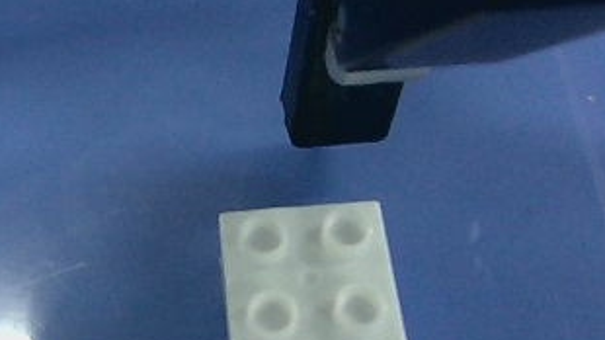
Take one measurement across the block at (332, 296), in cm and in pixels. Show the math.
True size ≈ 3.1 cm
Edge pixels: (227, 304), (394, 292)
Size in the image = √((394 - 227)² + (304 - 292)²) = 167 px
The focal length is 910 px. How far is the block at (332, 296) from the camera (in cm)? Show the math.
Depth = focal length × true size / size in the image = 910 × 3.1 / 167 = 16.9 cm
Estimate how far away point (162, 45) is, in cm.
22.7
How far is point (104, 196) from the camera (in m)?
0.206
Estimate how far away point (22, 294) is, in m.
0.195
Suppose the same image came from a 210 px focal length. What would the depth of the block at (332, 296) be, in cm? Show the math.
Depth = focal length × true size / size in the image = 210 × 3.1 / 167 = 3.9 cm
